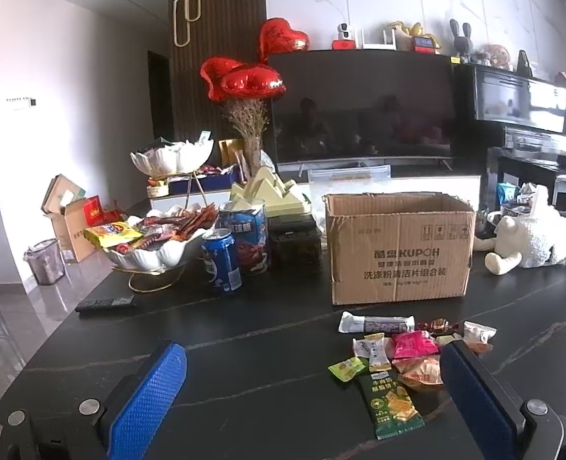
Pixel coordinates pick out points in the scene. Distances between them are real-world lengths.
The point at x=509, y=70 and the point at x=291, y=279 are 2.14 meters apart.
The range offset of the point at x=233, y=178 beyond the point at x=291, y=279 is 1.10 meters.
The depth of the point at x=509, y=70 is 1.47 meters.
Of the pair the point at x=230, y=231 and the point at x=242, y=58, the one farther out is the point at x=242, y=58.
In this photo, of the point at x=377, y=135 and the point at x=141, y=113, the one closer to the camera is the point at x=377, y=135.
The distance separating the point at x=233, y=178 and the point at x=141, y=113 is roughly 2.58 meters.
